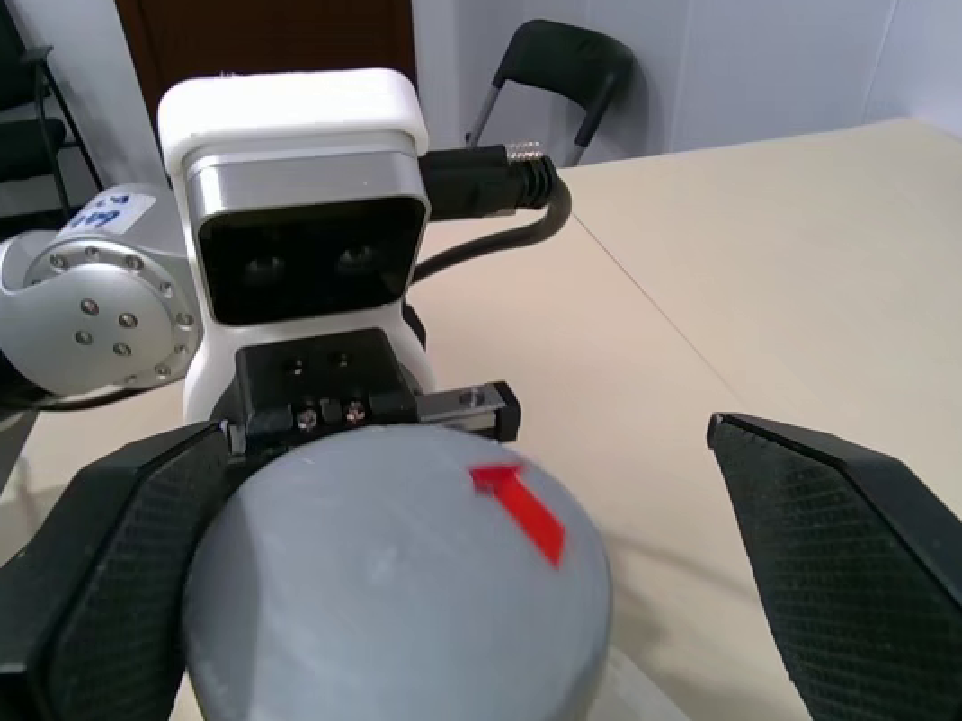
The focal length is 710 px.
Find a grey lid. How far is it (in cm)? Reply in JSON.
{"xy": [387, 642], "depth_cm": 7.0}
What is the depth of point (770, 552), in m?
0.086
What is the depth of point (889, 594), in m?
0.065
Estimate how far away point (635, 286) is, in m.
0.504
